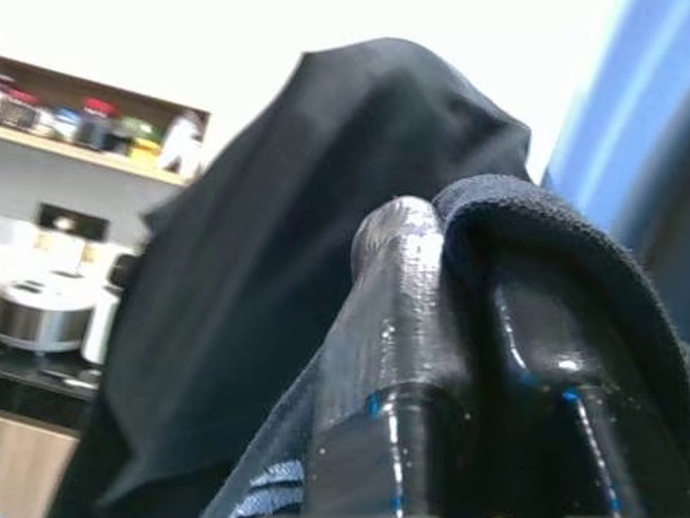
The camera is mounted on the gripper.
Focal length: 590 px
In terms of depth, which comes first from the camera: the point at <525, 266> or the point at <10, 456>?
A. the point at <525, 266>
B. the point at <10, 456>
A.
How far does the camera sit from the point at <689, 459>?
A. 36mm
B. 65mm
B.
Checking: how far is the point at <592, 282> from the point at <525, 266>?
7mm
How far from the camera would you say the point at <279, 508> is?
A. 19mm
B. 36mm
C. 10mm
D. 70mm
D.
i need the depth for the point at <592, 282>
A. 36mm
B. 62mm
B.
